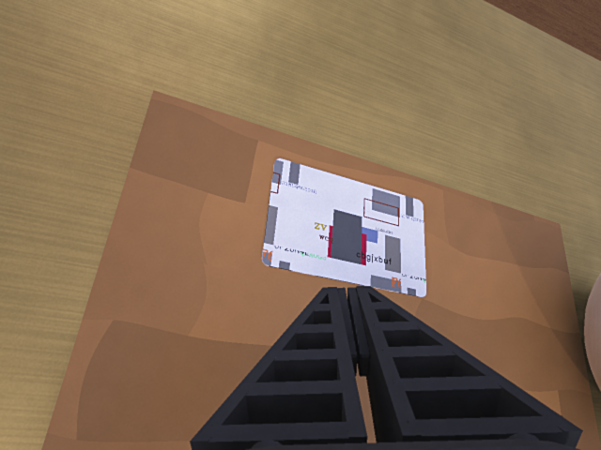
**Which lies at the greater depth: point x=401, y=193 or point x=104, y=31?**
point x=401, y=193

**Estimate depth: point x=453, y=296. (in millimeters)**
205

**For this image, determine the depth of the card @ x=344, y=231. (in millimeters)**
192

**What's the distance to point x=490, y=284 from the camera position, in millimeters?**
218

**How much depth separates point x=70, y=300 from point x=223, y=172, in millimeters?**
39

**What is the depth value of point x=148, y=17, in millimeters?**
193

